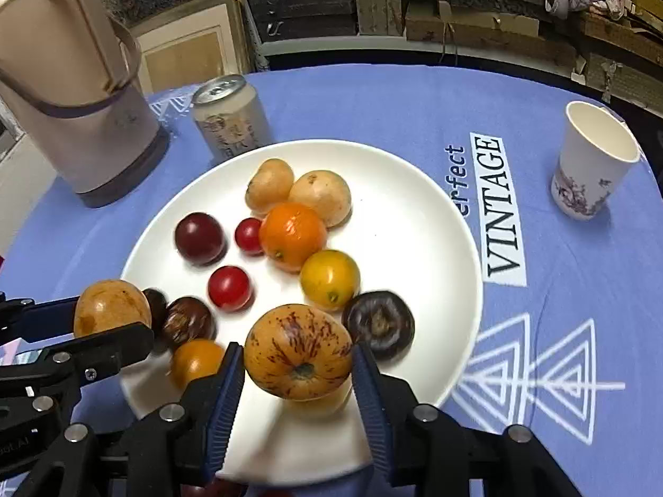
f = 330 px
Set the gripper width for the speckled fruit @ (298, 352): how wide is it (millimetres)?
39 millimetres
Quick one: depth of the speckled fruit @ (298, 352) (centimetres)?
10.6 centimetres
